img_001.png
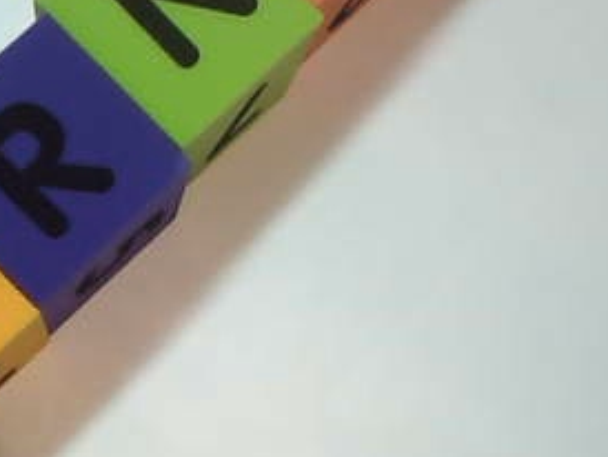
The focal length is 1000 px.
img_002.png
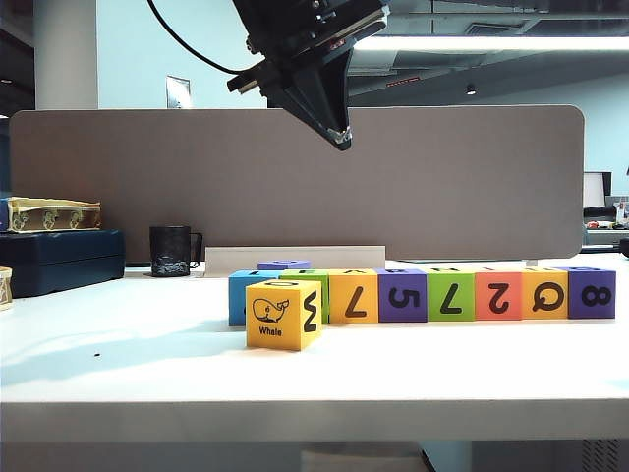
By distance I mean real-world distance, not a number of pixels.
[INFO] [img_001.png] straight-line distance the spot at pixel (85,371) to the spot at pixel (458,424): 107mm
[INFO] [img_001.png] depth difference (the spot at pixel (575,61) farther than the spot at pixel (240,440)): 50mm
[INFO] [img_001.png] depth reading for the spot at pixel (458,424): 289mm
